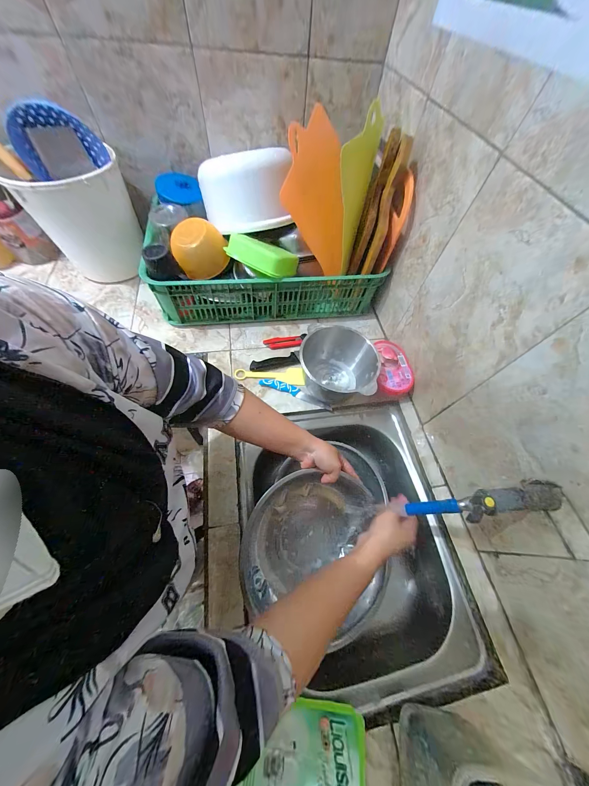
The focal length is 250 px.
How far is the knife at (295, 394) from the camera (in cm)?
59.5
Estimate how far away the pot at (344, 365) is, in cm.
57.9
